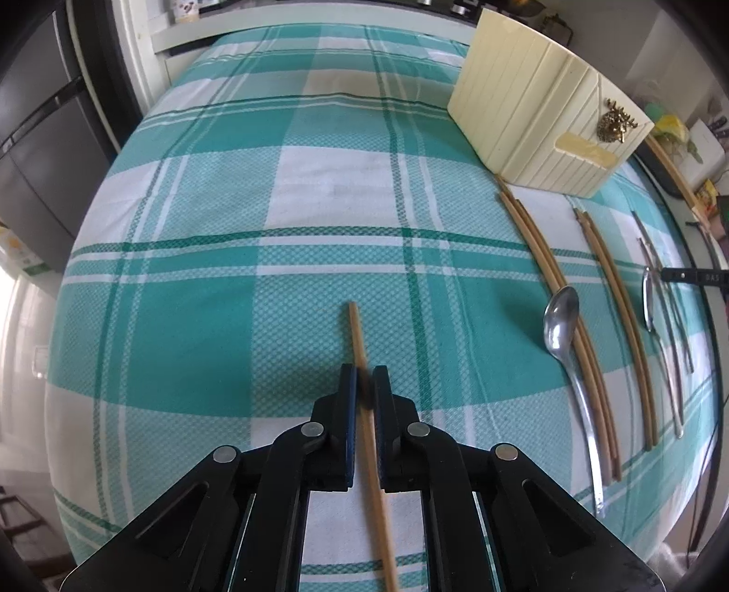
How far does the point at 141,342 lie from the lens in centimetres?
11.4

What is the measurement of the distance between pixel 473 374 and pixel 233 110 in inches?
11.00

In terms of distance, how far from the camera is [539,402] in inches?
5.09

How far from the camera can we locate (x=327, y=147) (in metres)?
0.183

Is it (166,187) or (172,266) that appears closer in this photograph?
(172,266)

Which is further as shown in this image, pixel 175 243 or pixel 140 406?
pixel 175 243

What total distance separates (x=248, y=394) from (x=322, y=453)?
60mm

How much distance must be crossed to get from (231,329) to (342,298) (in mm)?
57

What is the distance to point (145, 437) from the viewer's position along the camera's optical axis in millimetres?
95

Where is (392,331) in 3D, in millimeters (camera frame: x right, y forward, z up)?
(13, 136, -17)

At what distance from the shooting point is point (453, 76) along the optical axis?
0.287 m

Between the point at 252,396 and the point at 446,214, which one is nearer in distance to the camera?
the point at 252,396

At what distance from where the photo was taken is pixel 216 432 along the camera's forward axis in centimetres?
10.4

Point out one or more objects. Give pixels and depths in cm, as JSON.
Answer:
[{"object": "thin chopstick", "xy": [357, 334], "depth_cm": 13.2}, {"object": "checked counter", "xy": [318, 191], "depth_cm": 16.4}]

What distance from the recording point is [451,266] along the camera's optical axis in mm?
156

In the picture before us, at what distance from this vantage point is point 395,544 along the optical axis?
0.093 m

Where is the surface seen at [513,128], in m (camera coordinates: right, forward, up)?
(0.108, 0.159, 0.121)

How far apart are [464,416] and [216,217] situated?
175mm
